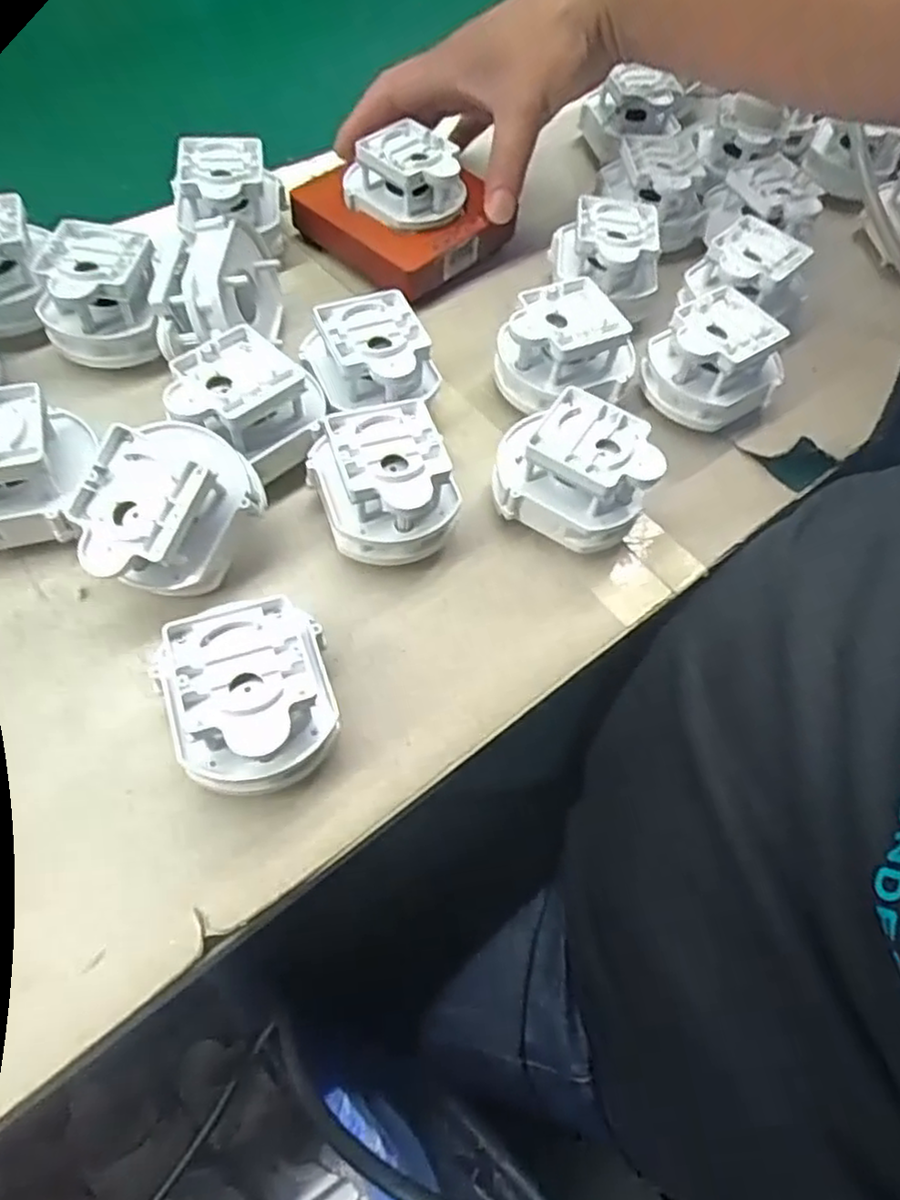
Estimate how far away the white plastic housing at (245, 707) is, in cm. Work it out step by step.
Opposite edges: (227, 603), (267, 791)
True size ≈ 7.0 cm
Size in pixels = √((267 − 227)² + (791 − 603)²) = 192 px
Focal length ≈ 730 px
Depth = focal length × true size / size in pixels = 730 × 7.0 / 192 = 26.6 cm
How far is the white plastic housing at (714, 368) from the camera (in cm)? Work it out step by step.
Opposite edges: (755, 304), (667, 419)
True size ≈ 7.6 cm
Size in pixels = √((755 − 667)² + (419 − 304)²) = 145 px
Depth = focal length × true size / size in pixels = 730 × 7.6 / 145 = 38.3 cm
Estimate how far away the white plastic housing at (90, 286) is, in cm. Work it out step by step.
Opposite edges: (97, 223), (97, 369)
True size ≈ 7.2 cm
Size in pixels = 369 − 223 = 146 px
Depth = focal length × true size / size in pixels = 730 × 7.2 / 146 = 36.0 cm
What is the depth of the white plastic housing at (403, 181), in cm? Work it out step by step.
Opposite edges: (341, 184), (465, 184)
True size ≈ 6.9 cm
Size in pixels = 465 − 341 = 124 px
Depth = focal length × true size / size in pixels = 730 × 6.9 / 124 = 40.6 cm
